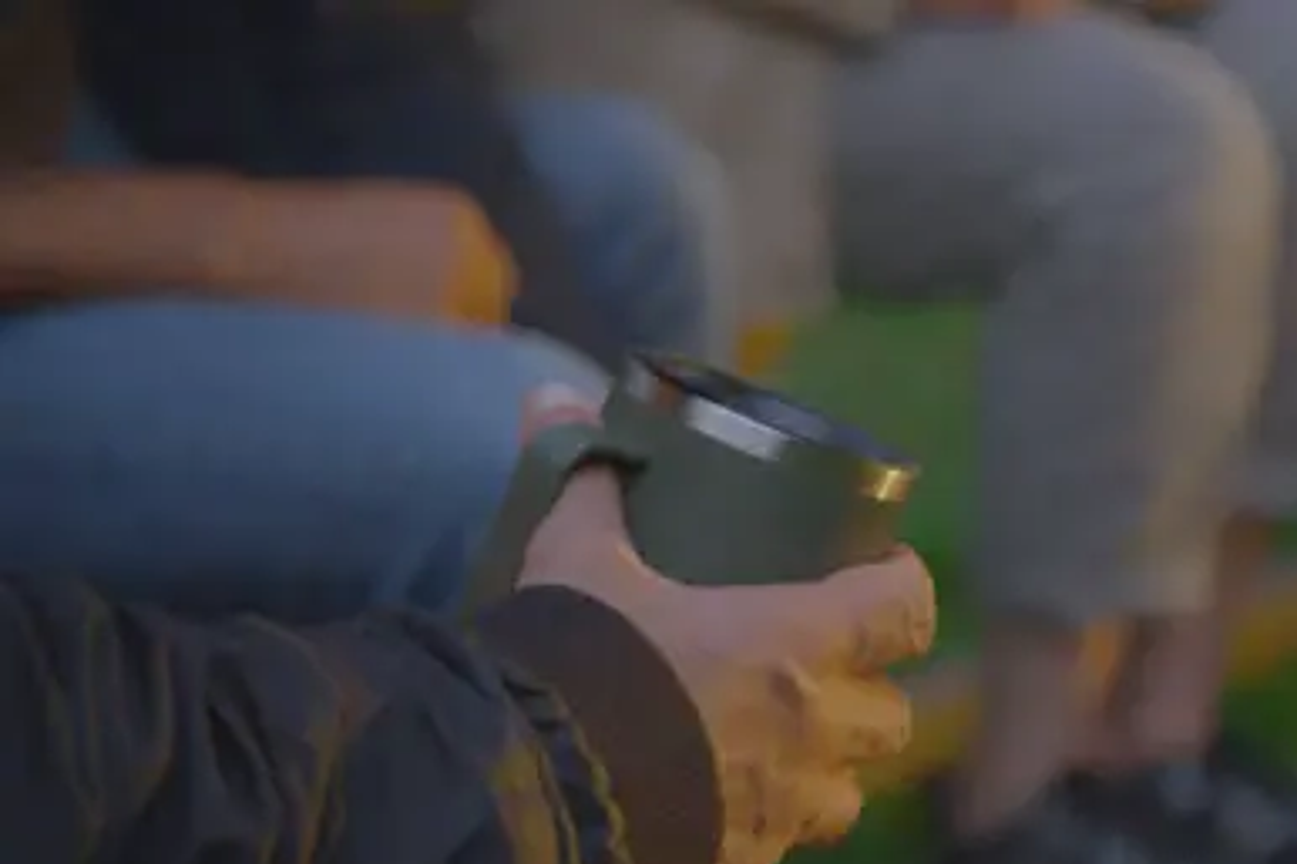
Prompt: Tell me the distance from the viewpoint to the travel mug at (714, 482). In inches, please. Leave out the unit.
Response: 43.8

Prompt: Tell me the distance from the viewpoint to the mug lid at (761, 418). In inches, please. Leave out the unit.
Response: 43.9

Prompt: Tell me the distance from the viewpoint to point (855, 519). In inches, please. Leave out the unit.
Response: 43.9

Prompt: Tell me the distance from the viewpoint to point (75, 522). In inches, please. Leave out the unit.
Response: 49.1

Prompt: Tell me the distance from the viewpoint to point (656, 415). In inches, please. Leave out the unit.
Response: 44.4

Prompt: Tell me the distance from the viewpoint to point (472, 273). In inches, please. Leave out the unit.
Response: 56.0

